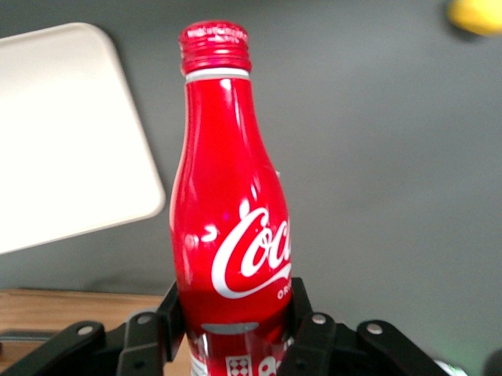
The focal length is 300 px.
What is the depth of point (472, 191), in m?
0.508
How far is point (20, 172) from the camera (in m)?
0.418
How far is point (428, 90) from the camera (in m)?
0.445
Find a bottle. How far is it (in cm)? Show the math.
Location: (229, 218)
Endpoints: (171, 201), (284, 196)
Size in pixels = √((284 − 171)² + (201 − 196)²) = 113 px
Real size ≈ 4.5 cm
Distance = focal length × real size / size in pixels = 300 × 4.5 / 113 = 11.9 cm
